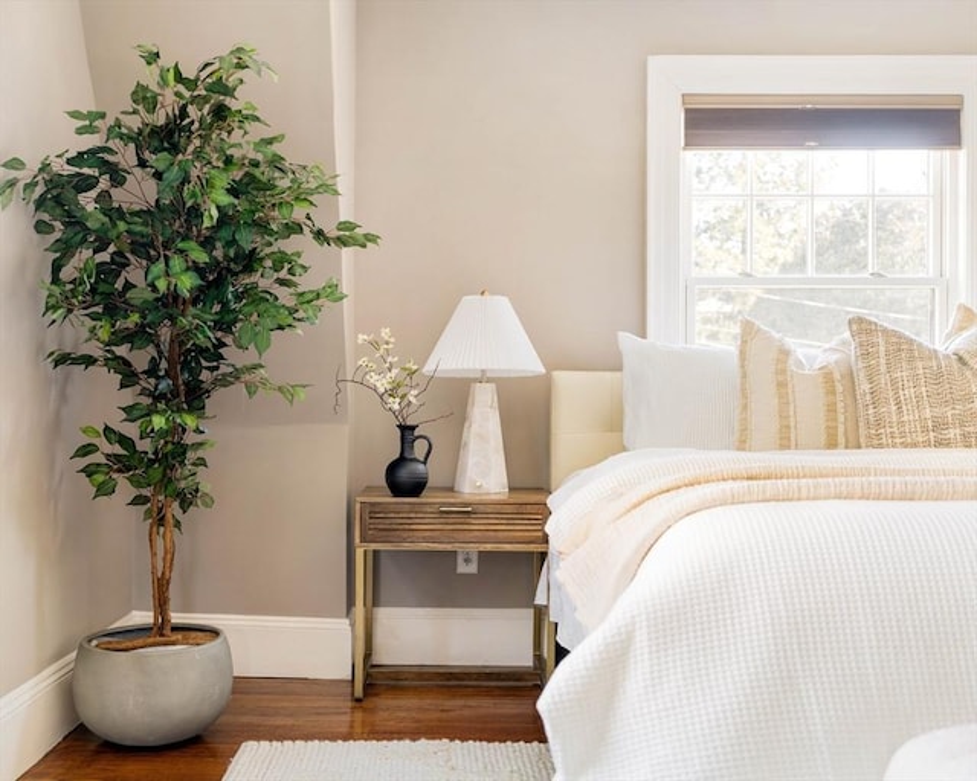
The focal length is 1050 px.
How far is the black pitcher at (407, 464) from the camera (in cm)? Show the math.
Edges: (413, 424), (404, 497)
Physical size ~ 24.1 cm
Size in the image = sqrt((413 - 404)**2 + (497 - 424)**2) = 74 px
Depth = focal length * physical size / size in the image = 1050 * 24.1 / 74 = 342.0 cm
